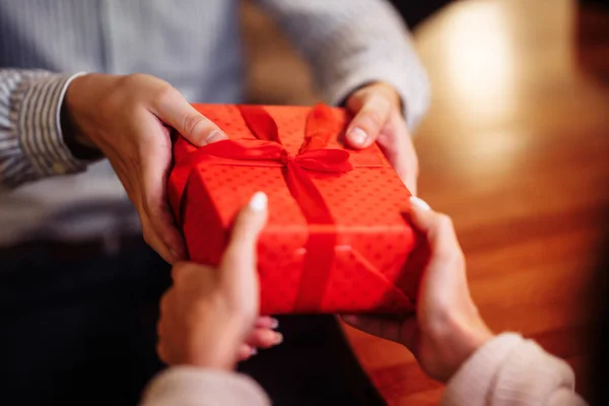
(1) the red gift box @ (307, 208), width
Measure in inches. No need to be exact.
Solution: 6 inches
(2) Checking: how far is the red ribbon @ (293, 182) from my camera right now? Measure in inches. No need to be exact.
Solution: 29 inches
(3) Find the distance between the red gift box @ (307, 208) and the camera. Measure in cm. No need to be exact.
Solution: 71 centimeters
